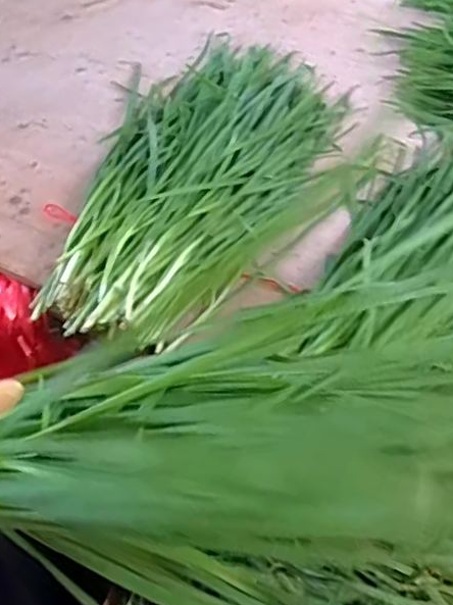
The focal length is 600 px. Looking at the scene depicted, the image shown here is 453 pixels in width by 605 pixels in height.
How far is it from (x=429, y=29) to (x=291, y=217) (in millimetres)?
398

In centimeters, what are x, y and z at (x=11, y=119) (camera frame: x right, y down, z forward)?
(-27.2, -23.1, 74.7)

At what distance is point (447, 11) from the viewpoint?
828 mm

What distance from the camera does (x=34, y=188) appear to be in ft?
2.186

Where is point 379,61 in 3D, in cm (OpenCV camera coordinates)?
(19.7, -31.2, 78.7)

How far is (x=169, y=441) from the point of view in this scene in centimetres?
31.4

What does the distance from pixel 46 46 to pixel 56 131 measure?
20.1cm

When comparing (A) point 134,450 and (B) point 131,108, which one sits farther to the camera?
(B) point 131,108

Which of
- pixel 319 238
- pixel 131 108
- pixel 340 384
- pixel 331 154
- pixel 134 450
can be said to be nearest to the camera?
pixel 134 450

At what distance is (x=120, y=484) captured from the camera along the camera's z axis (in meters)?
0.302

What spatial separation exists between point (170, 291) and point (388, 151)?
321mm

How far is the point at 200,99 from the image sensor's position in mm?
696

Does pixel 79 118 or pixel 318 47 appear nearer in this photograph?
pixel 79 118

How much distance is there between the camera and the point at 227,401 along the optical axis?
326 millimetres

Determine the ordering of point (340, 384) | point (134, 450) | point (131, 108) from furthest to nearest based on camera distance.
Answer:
point (131, 108)
point (340, 384)
point (134, 450)

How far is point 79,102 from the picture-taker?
76.0cm

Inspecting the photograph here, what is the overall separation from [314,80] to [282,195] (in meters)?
0.231

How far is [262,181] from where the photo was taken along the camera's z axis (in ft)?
2.030

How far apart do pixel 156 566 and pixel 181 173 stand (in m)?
0.398

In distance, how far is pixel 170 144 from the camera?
0.635m

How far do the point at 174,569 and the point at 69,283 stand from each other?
304mm

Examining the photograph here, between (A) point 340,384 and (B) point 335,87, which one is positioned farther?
(B) point 335,87

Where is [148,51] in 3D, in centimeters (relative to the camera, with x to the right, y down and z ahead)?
(-10.9, -35.1, 83.3)
